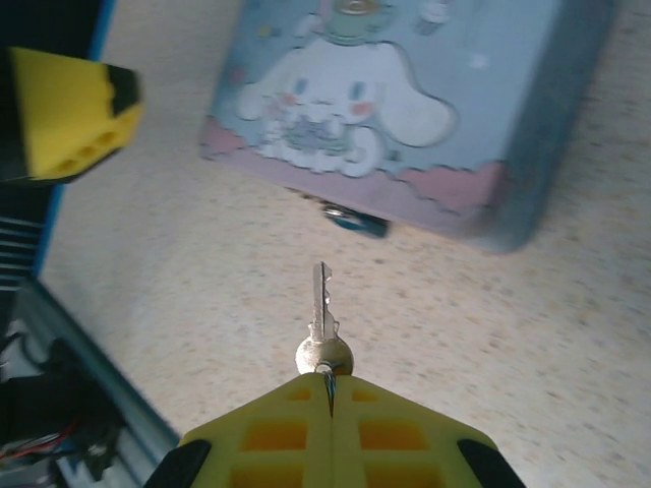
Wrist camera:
Prompt: What depth does the camera see pixel (389, 414) at in centimeters? Leave out the unit.
Response: 7.1

Prompt: From where this photo was taken, how far away is pixel (438, 283) in centimeters? Leave out the unit.
Response: 20.8

Prompt: How far is pixel (107, 301) from where the picture was taken in centimeters? Leave out the unit.
Response: 44.2

Prompt: Pixel (70, 314): less than 100 cm from camera?
Response: yes

Prompt: Find the depth of pixel (105, 50). Measure in centimeters. Leave out the unit.
Response: 57.3

